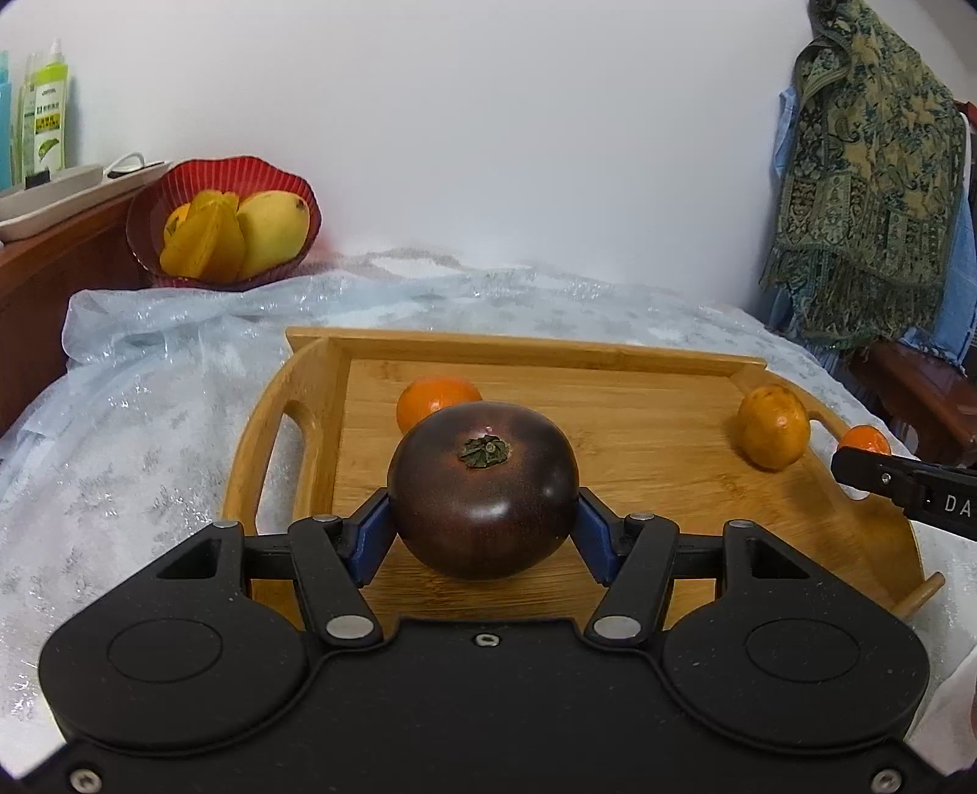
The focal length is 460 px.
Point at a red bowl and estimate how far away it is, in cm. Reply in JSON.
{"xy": [242, 174], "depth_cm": 43.8}
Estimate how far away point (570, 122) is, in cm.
52.6
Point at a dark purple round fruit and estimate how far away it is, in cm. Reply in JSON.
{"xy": [483, 480], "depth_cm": 12.4}
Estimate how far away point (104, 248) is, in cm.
31.8
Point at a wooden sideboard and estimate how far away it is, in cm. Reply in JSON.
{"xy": [103, 265], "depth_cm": 32.0}
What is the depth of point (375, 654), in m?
0.054
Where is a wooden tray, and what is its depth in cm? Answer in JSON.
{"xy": [646, 417], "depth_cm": 27.5}
